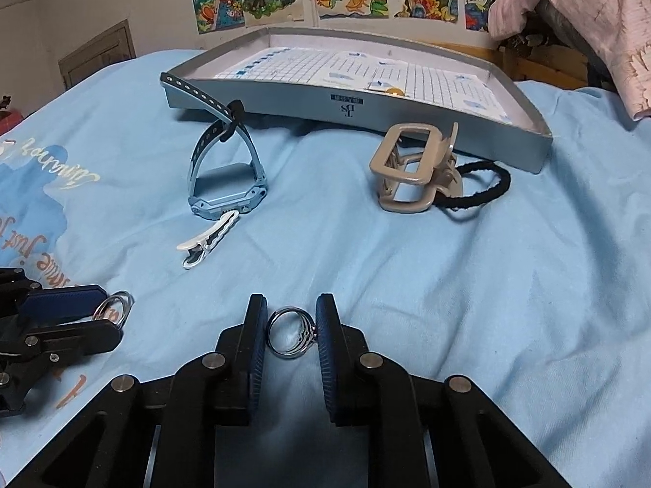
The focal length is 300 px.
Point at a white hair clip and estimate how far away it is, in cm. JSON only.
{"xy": [207, 243], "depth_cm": 16.1}
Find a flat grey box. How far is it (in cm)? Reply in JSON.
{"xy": [382, 104], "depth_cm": 18.9}
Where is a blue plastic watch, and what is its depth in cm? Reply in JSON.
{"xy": [227, 177], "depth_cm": 21.1}
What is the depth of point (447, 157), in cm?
15.0
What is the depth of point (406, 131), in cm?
18.1
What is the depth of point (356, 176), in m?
0.180
